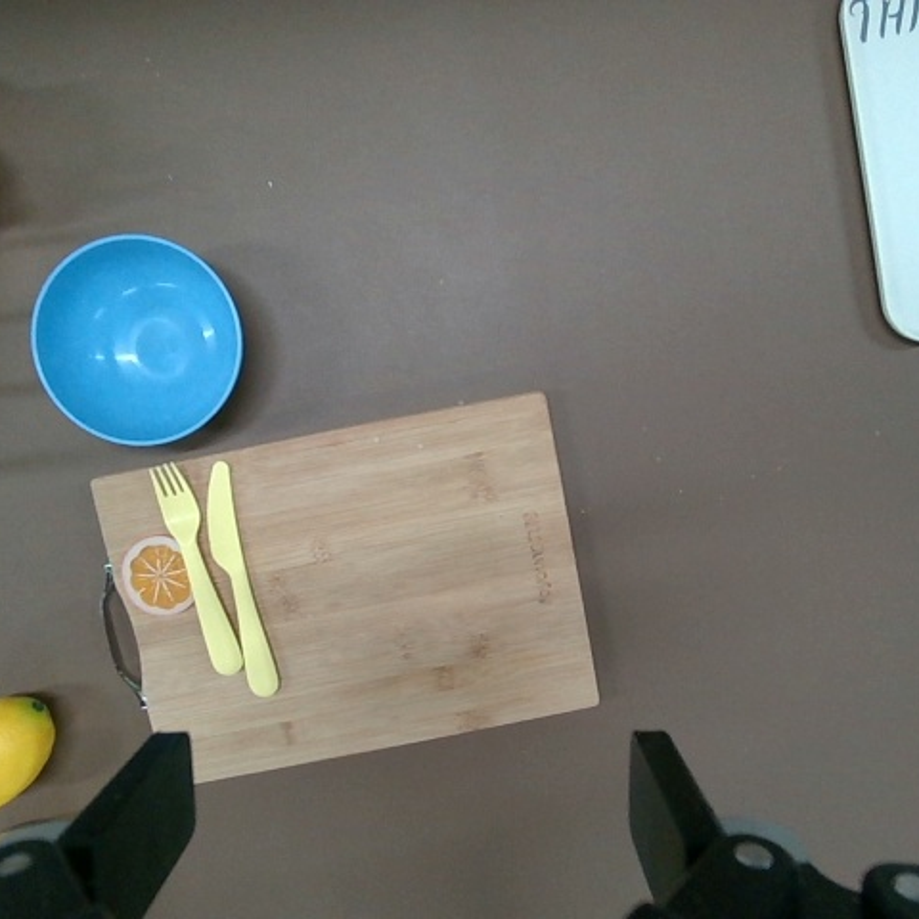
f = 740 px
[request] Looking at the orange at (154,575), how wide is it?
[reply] About 0.047 metres.
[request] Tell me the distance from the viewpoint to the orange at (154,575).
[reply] About 0.528 metres.
